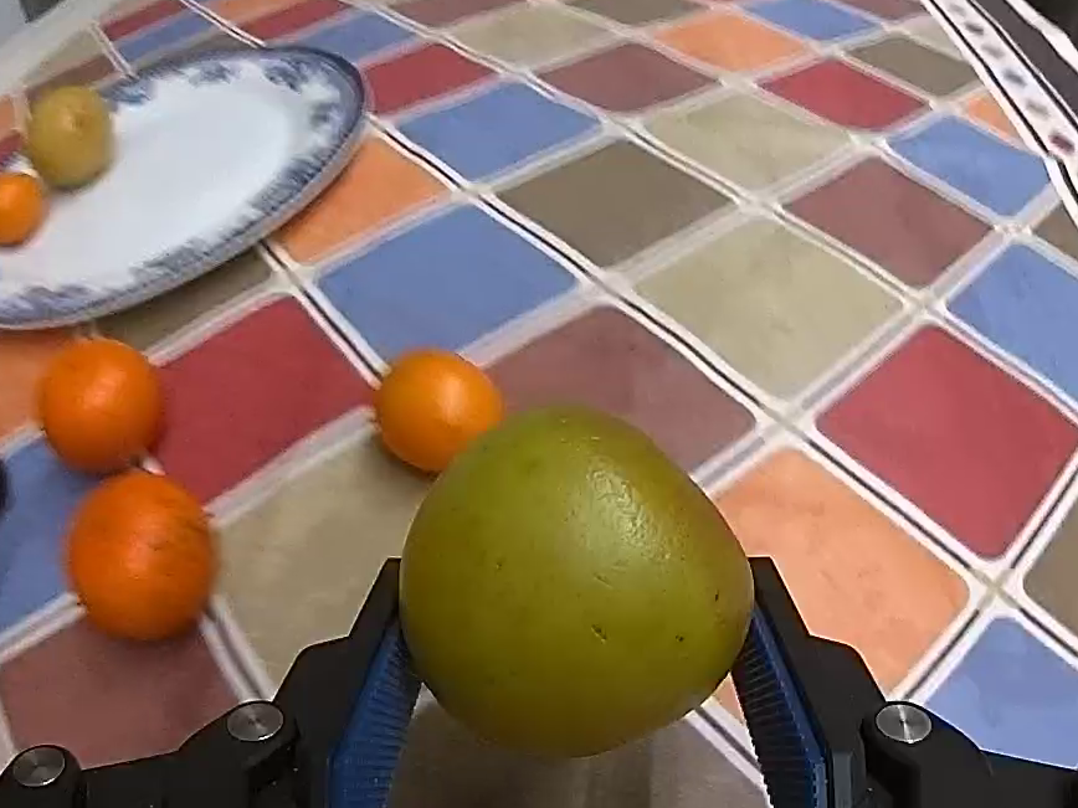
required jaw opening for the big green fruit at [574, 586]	5 centimeters
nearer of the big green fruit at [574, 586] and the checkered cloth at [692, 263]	The big green fruit
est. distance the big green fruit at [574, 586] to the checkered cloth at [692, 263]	18 centimeters
